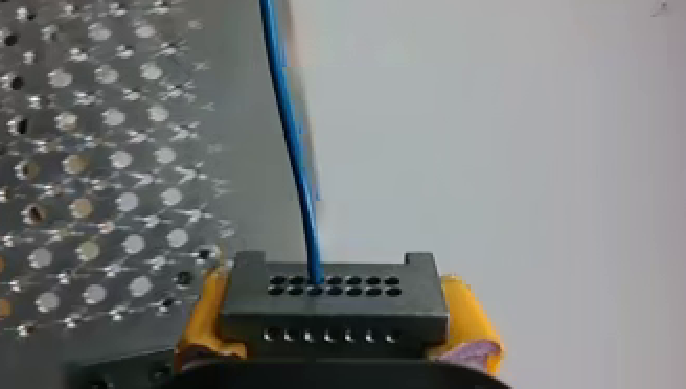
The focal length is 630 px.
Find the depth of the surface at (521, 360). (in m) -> I'd say 0.356 metres.
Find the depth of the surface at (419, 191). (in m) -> I'd say 0.338 metres.
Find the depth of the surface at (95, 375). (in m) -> I'd say 0.281 metres.
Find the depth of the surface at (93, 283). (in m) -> I'd say 0.285 metres.
